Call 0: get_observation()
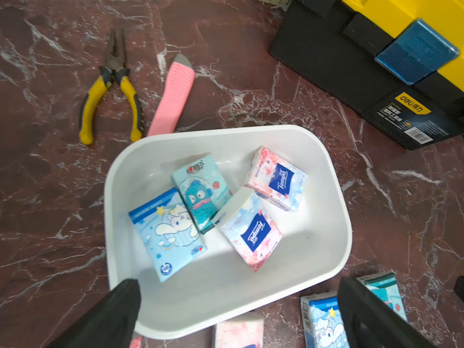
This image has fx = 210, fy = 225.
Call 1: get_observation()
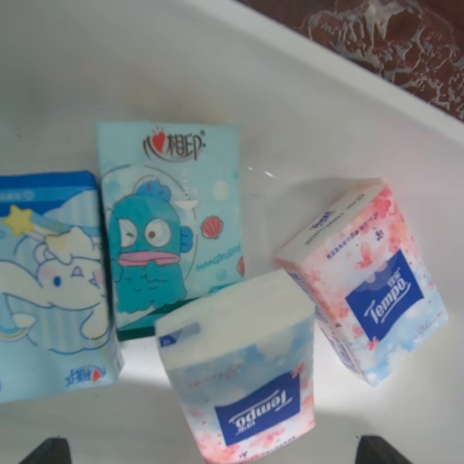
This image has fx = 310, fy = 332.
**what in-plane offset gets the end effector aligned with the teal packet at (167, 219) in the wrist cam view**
left 1.6 cm, then up 5.5 cm

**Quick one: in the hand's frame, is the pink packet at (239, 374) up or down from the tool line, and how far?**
up 1.6 cm

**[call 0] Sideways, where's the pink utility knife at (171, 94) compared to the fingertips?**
left 8.9 cm

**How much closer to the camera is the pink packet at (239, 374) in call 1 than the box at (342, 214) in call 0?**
14.8 cm

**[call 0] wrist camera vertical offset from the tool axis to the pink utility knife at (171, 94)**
up 4.3 cm

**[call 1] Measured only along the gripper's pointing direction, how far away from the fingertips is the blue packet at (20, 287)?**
2.6 cm

